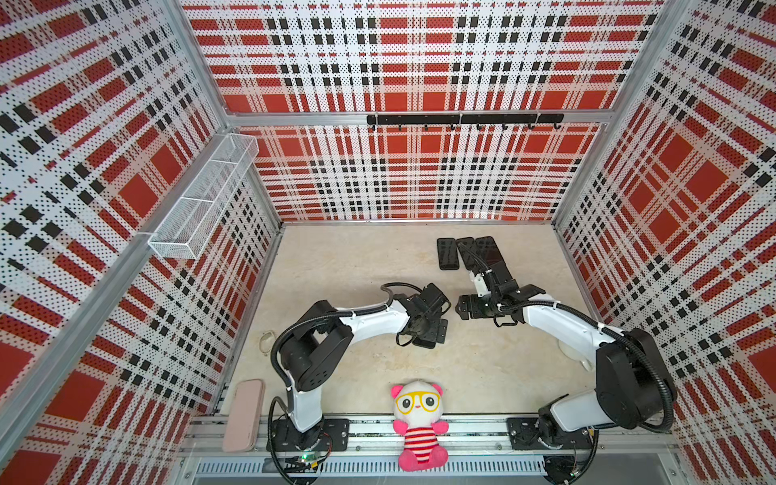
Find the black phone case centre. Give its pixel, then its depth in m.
(447, 247), 1.131 m
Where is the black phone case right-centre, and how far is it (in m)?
(469, 250), 1.121 m
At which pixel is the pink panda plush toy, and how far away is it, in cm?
(418, 404), 72.2 cm
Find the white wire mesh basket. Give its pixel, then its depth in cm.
(183, 233), 69.3 cm
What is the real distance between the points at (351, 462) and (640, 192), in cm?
106.1
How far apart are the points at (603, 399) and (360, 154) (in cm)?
93.7
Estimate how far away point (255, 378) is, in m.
0.83
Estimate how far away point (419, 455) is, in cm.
66.7
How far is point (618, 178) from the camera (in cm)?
92.8
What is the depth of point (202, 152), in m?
0.82
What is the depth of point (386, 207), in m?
1.25
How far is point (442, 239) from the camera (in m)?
1.15
